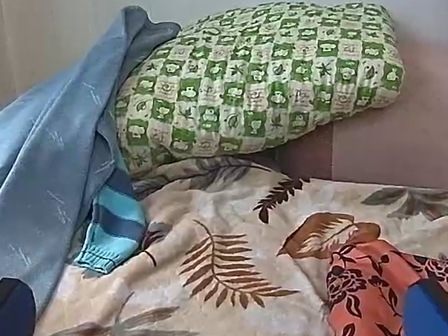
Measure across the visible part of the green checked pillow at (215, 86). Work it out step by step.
Actual size ≈ 49.2 cm
Edge pixels: (115, 110), (395, 45)
Size in pixels = √((395 − 115)² + (110 − 45)²) = 287 px
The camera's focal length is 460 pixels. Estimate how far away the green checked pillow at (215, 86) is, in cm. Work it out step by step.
Distance = focal length × actual size ÷ size in pixels = 460 × 49.2 ÷ 287 = 78.9 cm
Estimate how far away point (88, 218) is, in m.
0.681
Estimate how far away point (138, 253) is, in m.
0.640
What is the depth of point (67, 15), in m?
1.170
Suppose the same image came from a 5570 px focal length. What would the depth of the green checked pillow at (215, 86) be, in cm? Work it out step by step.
Distance = focal length × actual size ÷ size in pixels = 5570 × 49.2 ÷ 287 = 954.9 cm
